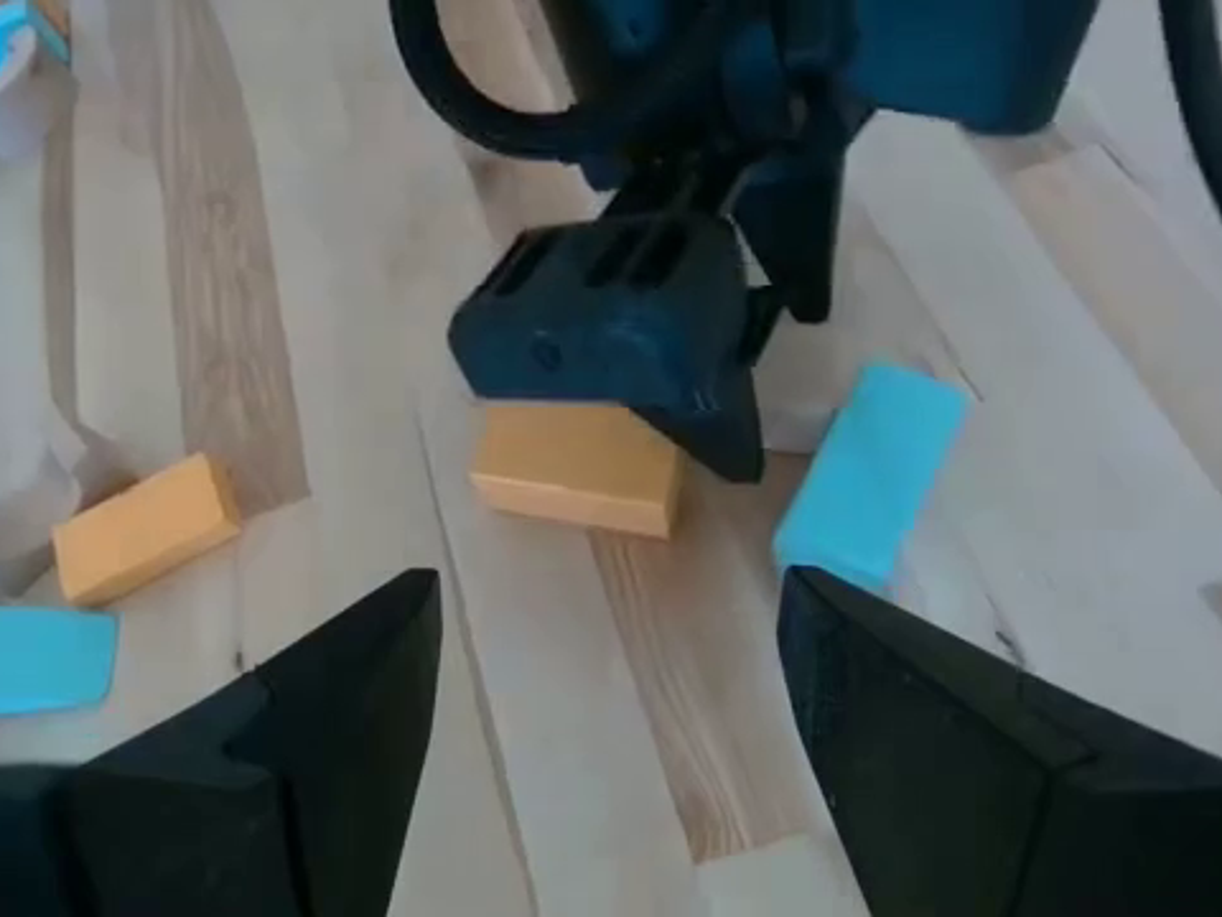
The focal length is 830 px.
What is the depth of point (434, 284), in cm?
31.8
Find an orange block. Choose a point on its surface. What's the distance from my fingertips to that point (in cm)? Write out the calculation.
Where the fingertips would meet: pixel (616, 605), depth ≈ 10.9 cm
Orange block: pixel (579, 475), depth ≈ 24.2 cm
Ahead = object depth − fingertip depth = 24.2 − 10.9 = 13.3 cm
Right of the fingertips ≈ 0.2 cm
Down from the fingertips ≈ -1.6 cm
Total distance = √(ahead² + right² + down²) = √(13.3² + 0.2² + (-1.6)²) = 13.4 cm
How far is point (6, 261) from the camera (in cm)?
37.2
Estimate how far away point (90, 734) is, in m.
0.268
